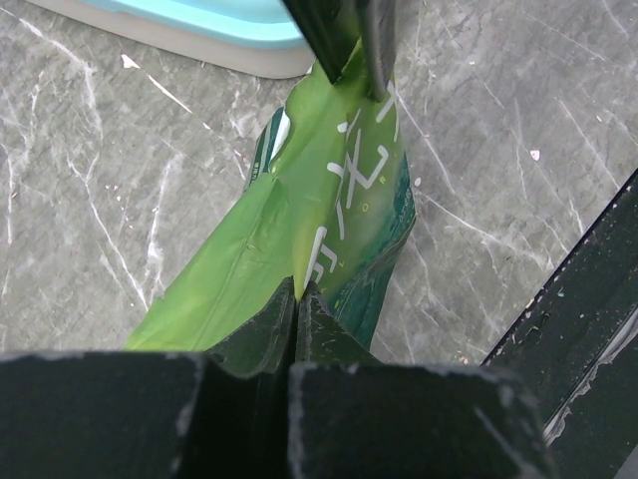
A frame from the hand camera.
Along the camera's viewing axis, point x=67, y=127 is 360 mm out.
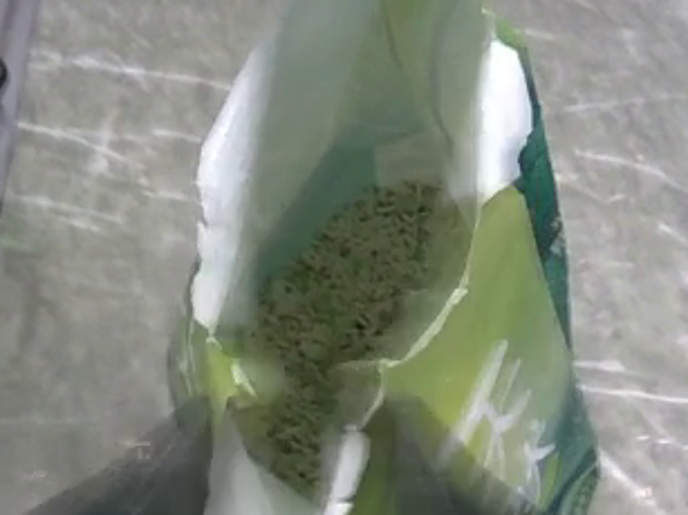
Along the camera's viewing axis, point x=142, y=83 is 516 mm out.
